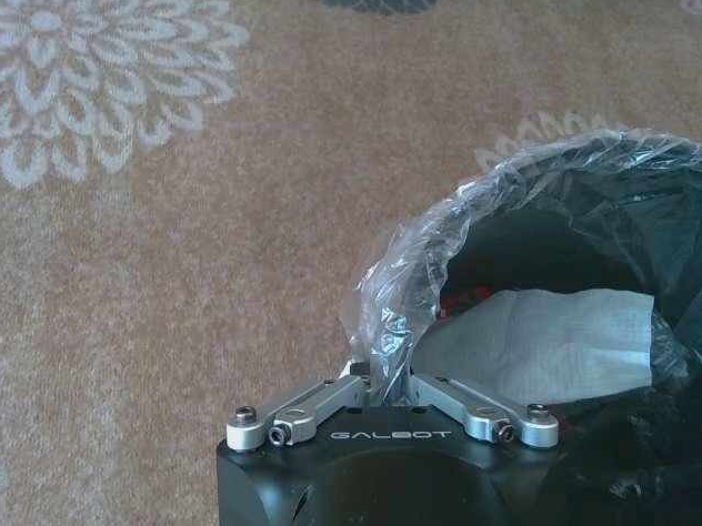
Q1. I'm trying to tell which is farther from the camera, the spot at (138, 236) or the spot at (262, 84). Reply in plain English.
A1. Comparing the spot at (262, 84) and the spot at (138, 236), the more distant object is the spot at (262, 84).

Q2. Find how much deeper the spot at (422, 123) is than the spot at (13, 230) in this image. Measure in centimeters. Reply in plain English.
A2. The depth of the spot at (422, 123) minus the depth of the spot at (13, 230) comes out to 15.5 cm.

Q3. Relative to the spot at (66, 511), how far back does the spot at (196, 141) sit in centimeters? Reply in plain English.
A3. From the viewpoint, the spot at (196, 141) is farther than the spot at (66, 511) by approximately 14.7 cm.

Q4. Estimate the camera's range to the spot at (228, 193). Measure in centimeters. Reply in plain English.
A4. The range from the camera to the spot at (228, 193) is 48.4 cm.

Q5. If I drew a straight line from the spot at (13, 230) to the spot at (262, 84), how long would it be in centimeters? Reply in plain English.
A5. Going straight from the spot at (13, 230) to the spot at (262, 84) covers 31.4 cm.

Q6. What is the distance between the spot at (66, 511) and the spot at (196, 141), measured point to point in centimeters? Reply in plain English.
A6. From the spot at (66, 511) to the spot at (196, 141) it is 37.4 cm.

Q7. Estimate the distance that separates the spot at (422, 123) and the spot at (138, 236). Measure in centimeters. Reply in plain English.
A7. A string stretched from the spot at (422, 123) to the spot at (138, 236) would measure 37.2 cm.

